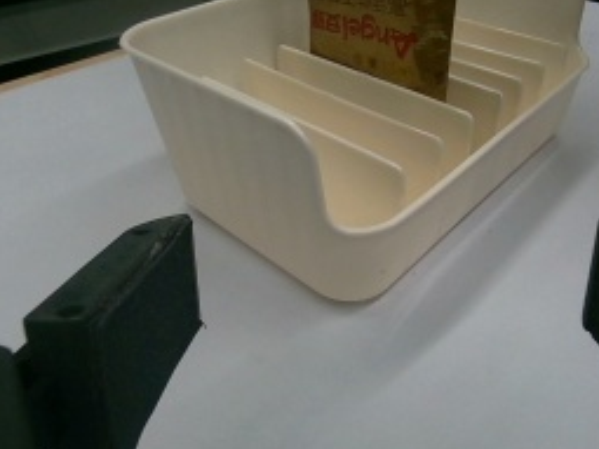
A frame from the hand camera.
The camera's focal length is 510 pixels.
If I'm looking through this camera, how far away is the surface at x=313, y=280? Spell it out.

twenty-two centimetres

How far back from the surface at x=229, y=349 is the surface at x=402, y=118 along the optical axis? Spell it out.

five centimetres

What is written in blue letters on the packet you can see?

The large letters on the packet are red, not blue, and they appear upside down, reading something like "Angel".

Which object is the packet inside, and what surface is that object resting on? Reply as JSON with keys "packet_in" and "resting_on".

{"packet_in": "cream divided tray", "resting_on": "white tabletop"}

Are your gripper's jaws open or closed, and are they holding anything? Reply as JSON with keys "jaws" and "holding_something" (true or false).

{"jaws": "open", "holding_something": false}

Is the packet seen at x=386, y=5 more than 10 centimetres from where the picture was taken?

yep

